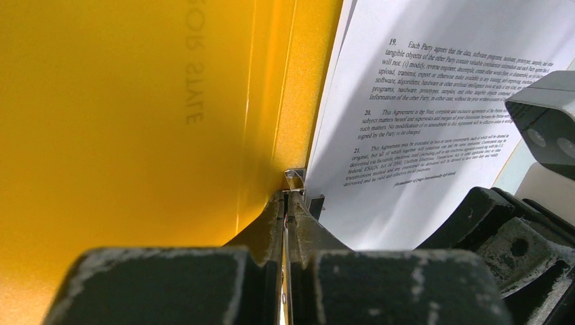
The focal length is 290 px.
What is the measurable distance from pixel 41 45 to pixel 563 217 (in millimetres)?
195

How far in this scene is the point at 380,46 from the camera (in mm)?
119

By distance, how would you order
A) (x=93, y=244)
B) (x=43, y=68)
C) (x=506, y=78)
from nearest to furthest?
1. (x=43, y=68)
2. (x=93, y=244)
3. (x=506, y=78)

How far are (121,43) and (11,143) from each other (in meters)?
0.039

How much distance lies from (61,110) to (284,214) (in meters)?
0.078

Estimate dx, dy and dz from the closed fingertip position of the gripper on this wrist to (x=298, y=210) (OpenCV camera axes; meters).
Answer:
(0.005, 0.000, -0.034)

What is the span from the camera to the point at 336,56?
113 mm

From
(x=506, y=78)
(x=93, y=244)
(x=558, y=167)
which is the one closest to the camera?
(x=93, y=244)

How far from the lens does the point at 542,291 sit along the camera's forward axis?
0.348 feet

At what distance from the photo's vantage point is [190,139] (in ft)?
0.334

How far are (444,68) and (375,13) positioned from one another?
60 millimetres

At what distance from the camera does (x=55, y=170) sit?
8.5 centimetres

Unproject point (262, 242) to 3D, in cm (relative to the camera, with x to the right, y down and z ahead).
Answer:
(-0.8, 2.3, 8.4)

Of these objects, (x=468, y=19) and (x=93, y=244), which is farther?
(x=468, y=19)

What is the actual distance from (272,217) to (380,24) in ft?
0.279

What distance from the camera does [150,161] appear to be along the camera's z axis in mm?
98

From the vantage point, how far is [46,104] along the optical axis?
0.249 ft

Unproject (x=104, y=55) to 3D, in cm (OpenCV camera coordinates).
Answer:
(-4.9, -2.9, 7.6)

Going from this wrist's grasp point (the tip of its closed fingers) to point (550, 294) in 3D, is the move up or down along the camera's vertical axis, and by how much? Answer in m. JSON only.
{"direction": "down", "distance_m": 0.030}

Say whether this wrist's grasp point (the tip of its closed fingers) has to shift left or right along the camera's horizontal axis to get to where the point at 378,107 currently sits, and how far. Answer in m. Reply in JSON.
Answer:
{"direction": "right", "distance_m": 0.044}

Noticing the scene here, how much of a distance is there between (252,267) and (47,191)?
83mm

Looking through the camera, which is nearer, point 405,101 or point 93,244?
point 93,244

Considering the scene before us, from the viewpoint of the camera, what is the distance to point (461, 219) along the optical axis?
5.73 inches

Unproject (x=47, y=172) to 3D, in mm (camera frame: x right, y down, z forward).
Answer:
(-71, 3, 84)

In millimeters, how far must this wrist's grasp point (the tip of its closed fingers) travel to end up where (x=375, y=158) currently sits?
54

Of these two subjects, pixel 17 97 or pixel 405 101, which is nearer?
pixel 17 97

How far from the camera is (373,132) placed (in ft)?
0.484
